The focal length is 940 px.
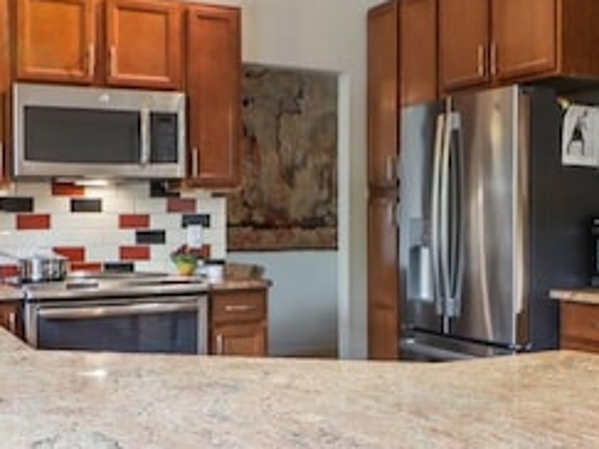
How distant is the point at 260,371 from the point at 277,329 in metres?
4.04

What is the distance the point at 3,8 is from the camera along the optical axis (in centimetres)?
423

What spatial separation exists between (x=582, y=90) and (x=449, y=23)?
78 centimetres

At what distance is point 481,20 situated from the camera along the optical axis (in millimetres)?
4282

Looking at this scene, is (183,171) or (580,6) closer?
(580,6)

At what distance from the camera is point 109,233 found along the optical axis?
15.7 feet

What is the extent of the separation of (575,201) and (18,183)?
8.44 feet

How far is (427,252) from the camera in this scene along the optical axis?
14.3 ft

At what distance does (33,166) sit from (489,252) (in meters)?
2.00

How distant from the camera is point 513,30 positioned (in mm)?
4056

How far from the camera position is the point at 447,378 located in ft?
5.45

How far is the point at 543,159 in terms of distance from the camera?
148 inches

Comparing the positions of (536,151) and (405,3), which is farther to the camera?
(405,3)

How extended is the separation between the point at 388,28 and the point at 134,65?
1414 millimetres

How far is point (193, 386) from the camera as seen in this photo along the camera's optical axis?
1643 mm

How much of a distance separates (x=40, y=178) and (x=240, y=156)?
3.02 ft

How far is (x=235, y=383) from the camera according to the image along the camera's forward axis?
167 centimetres

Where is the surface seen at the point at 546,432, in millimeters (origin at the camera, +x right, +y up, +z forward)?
(336, -284, 1242)

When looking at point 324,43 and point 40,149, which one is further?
point 324,43

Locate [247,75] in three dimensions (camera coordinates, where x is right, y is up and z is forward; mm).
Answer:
(-335, 1013, 6449)

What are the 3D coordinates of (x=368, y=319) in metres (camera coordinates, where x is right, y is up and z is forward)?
(0.40, -0.54, 5.30)
